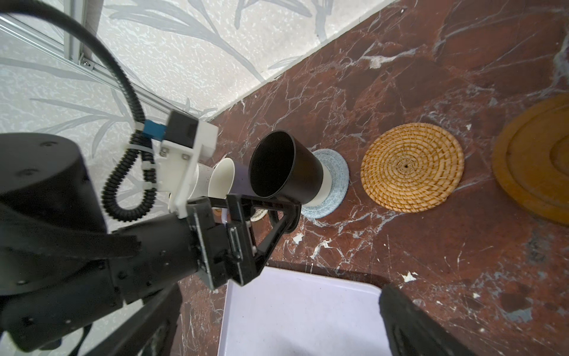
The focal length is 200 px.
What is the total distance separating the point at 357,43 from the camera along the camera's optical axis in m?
0.359

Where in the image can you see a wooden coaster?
[535,160]

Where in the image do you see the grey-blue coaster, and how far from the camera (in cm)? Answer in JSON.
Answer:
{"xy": [334, 184], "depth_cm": 30.4}

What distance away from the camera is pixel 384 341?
8.39 inches

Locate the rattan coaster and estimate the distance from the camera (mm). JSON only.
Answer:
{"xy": [412, 166], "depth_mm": 240}

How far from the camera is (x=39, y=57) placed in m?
0.556

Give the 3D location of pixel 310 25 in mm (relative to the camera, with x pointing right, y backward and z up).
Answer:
(72, -429, 309)

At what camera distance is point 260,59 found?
0.528 meters

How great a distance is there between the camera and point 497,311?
0.555 feet

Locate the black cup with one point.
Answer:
[284,168]

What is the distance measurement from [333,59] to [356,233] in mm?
309

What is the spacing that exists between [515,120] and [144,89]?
89.9 cm

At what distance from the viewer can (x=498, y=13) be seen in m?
0.227

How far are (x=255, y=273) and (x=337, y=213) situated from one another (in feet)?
0.567

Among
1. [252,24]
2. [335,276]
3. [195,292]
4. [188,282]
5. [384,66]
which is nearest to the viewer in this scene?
[335,276]

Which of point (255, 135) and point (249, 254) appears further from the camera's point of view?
point (255, 135)

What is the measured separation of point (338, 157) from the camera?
1.024 feet

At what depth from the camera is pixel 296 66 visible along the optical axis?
46.8 centimetres

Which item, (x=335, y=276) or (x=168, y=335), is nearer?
(x=168, y=335)

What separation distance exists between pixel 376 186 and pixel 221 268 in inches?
8.31

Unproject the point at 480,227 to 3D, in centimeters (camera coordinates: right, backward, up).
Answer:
(19.3, -19.0, -4.2)
